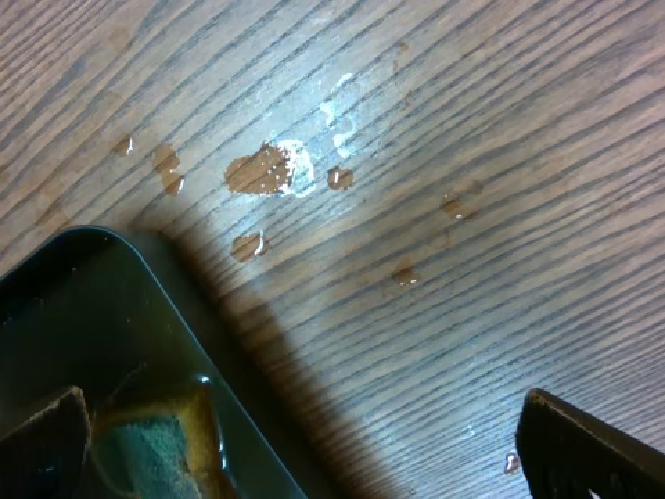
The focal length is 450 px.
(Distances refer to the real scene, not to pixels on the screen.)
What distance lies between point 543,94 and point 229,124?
0.409 feet

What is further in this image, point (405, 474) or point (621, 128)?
point (405, 474)

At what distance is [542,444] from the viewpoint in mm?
89

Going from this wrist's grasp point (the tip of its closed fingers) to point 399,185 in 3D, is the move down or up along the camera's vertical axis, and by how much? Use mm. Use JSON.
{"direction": "up", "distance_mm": 61}

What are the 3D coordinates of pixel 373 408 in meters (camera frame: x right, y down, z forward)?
(0.018, 0.072, 0.206)

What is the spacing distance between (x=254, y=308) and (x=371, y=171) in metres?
0.079

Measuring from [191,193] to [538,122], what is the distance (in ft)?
0.472

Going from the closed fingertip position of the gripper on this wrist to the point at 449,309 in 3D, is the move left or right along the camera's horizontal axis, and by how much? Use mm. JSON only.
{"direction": "right", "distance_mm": 56}

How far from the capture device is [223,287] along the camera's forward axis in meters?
0.200

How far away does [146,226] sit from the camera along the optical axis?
0.197 metres

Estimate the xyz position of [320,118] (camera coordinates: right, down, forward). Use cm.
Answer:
(-0.5, -5.4, 18.4)

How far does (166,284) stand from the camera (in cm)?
17.7

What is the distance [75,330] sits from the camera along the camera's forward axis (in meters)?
0.206

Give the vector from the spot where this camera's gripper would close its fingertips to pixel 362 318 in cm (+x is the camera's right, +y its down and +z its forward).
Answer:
(2.0, -0.5, 10.3)

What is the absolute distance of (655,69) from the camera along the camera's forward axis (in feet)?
0.569

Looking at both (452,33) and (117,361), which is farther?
(117,361)

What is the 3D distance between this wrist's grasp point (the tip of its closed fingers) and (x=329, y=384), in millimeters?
114

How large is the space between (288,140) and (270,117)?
12 mm

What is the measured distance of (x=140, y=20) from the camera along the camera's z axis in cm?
18.1

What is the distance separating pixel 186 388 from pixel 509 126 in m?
0.179

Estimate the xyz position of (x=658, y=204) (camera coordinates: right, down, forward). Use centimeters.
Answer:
(12.6, -1.7, 18.2)

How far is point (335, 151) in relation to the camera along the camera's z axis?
0.609 ft

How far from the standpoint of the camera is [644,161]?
17.9 cm

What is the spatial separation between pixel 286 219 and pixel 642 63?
0.147m

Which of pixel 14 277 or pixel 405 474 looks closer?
pixel 14 277
